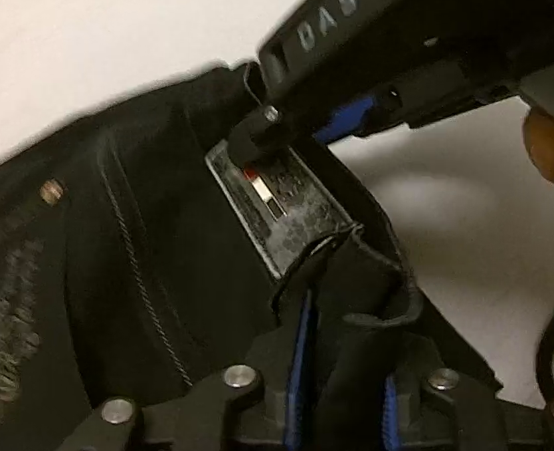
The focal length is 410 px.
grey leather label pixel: (279, 206)
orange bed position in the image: Orange bed not found
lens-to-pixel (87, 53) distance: 11.4 in
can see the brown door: NO
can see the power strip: NO
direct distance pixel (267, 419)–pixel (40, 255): 5.4 in
